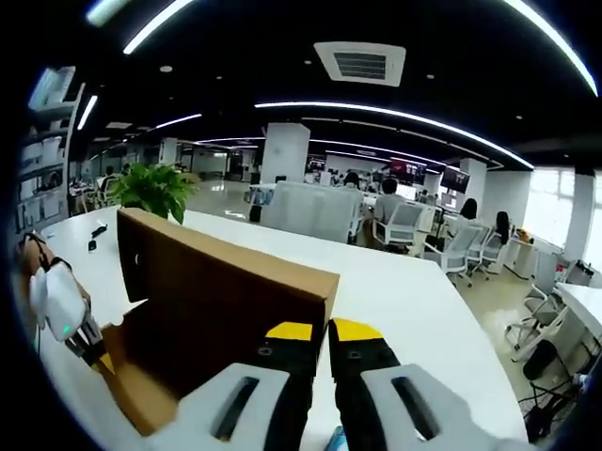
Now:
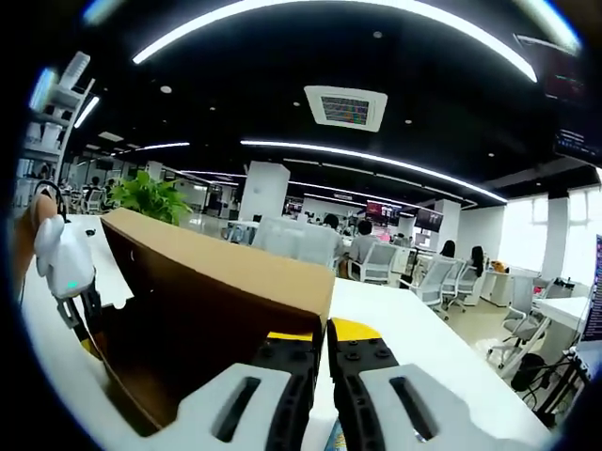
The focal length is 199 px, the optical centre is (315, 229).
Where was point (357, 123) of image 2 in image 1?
[376, 78]
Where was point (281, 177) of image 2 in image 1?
[301, 136]
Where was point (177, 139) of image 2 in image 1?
[188, 112]
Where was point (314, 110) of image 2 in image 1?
[328, 67]
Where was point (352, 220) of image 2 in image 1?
[376, 176]
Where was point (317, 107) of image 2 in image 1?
[330, 64]
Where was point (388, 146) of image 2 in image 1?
[410, 101]
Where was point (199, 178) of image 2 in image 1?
[218, 146]
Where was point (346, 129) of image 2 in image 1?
[364, 84]
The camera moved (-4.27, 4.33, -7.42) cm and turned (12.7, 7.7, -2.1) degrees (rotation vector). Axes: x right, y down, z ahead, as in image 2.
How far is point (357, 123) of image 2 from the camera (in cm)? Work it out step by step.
Same point in image 1: (376, 78)
Lens distortion: too large to triangulate
Depth ≈ 253.6 cm
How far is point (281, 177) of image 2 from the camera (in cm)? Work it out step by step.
Same point in image 1: (301, 136)
Lens distortion: too large to triangulate
Depth ≈ 426.3 cm
